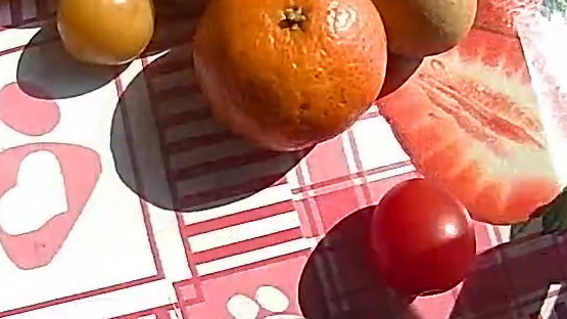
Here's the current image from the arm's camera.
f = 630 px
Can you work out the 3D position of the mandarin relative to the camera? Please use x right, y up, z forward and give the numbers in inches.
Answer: (0.0, 0.9, 4.5)
